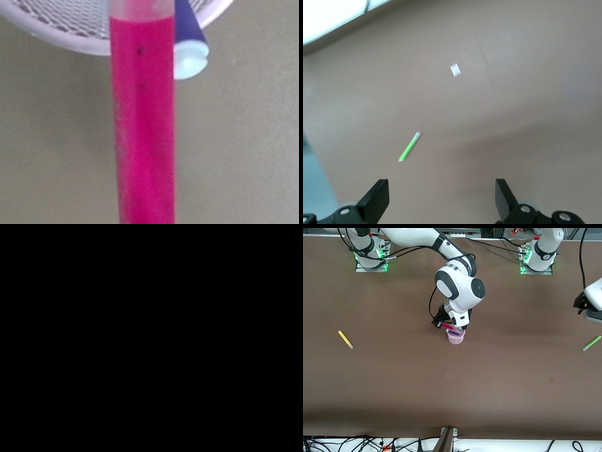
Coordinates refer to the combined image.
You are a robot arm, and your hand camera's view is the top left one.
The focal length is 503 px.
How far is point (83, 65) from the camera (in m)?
0.264
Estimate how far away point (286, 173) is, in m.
0.330
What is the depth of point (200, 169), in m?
0.318
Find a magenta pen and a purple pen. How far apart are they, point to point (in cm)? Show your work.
Magenta pen: at (145, 148), depth ≈ 12.0 cm
Purple pen: at (185, 31), depth ≈ 13.8 cm
Difference in the image plane ≈ 3.3 cm
Depth difference = 13.8 − 12.0 = 1.8 cm
Straight-line distance = √(difference in the image plane² + depth difference²) = √(3.3² + 1.8²) = 3.8 cm
